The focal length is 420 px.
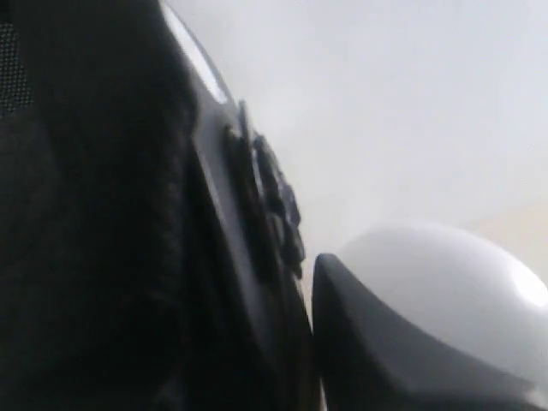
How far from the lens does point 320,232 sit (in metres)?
0.747

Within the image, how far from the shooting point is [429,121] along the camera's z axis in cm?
69.9
